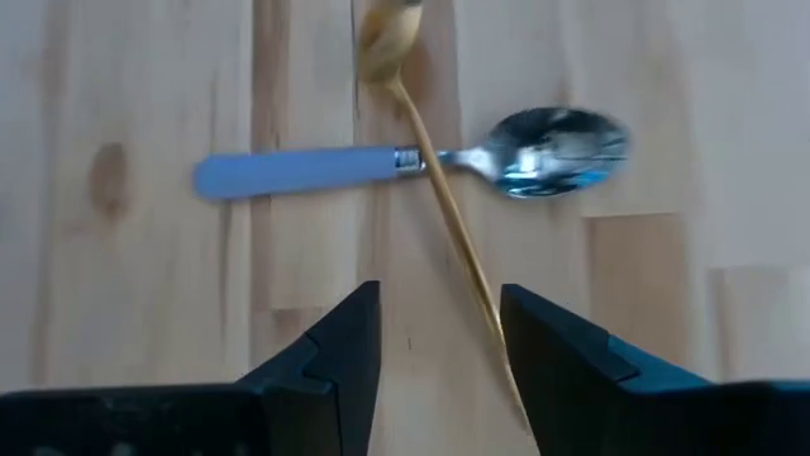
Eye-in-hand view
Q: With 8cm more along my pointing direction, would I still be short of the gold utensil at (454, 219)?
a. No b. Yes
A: a. No
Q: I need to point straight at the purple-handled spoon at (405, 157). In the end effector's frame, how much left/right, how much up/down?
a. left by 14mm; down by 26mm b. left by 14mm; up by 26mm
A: b. left by 14mm; up by 26mm
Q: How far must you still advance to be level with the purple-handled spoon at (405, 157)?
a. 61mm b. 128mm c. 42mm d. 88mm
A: a. 61mm
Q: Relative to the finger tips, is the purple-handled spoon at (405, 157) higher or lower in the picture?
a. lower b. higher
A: b. higher
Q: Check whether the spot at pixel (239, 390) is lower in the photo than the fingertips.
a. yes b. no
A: a. yes
